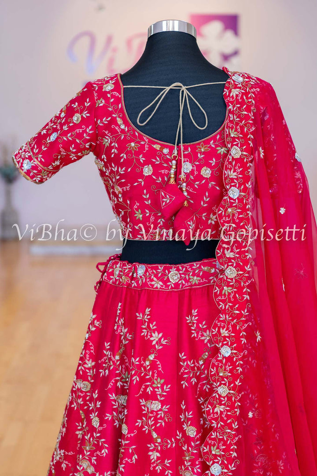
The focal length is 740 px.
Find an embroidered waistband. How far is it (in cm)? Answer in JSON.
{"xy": [157, 273], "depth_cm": 166.1}
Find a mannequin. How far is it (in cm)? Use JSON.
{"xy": [165, 71], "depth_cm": 167.5}
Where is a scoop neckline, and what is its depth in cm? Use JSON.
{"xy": [169, 143], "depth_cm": 163.1}
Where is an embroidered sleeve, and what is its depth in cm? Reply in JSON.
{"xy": [59, 139], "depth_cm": 163.6}
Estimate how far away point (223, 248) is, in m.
1.61
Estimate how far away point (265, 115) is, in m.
1.65
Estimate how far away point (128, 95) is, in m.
1.65
